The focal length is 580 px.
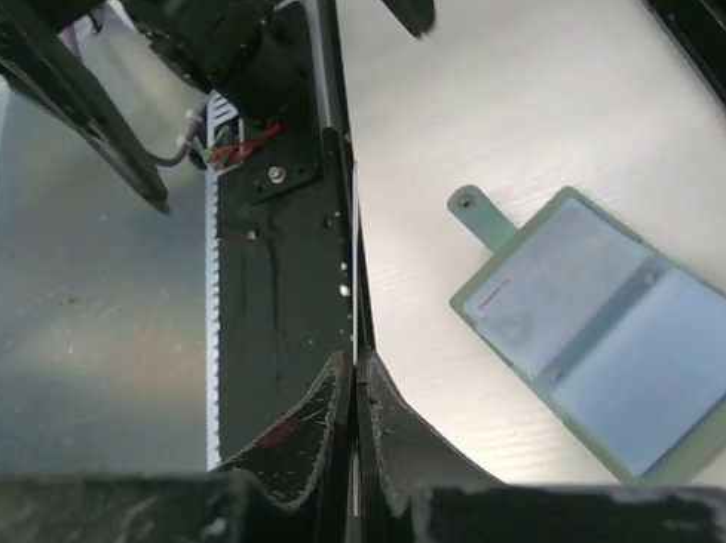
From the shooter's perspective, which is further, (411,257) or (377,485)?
(411,257)

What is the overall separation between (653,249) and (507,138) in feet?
0.404

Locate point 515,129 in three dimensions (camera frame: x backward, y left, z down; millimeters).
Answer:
(-390, -102, -95)

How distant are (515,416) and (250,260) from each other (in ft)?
0.778

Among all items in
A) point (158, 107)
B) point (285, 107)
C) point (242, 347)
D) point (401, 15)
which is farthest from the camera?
point (158, 107)

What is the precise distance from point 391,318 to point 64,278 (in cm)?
36.2

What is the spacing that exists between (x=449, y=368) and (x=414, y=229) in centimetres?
10.2

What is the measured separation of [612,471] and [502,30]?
1.015ft

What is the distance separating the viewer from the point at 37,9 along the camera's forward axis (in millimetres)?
175

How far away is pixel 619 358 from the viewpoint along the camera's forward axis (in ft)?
0.989

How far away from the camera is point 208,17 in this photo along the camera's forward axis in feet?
1.280

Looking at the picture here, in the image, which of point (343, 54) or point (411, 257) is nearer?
point (411, 257)

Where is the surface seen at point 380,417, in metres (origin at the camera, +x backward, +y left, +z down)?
(-0.099, -0.003, 0.025)

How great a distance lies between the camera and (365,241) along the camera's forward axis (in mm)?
418

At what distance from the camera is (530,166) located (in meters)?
0.375

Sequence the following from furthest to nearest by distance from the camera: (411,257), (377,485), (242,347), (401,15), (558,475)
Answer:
(242,347), (411,257), (558,475), (401,15), (377,485)

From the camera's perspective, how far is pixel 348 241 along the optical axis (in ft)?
1.405

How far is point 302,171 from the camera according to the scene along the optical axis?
464 mm

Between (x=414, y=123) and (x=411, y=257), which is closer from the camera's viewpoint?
(x=411, y=257)

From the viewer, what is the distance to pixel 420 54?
455 millimetres

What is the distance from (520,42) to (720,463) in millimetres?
298

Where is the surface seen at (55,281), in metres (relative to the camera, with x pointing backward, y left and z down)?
(-0.577, 0.305, 0.010)

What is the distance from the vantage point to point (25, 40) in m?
0.133
